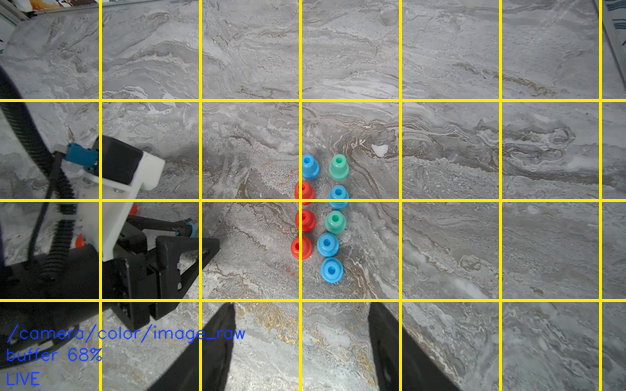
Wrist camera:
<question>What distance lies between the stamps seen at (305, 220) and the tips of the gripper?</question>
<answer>It measures 15.5 centimetres.</answer>
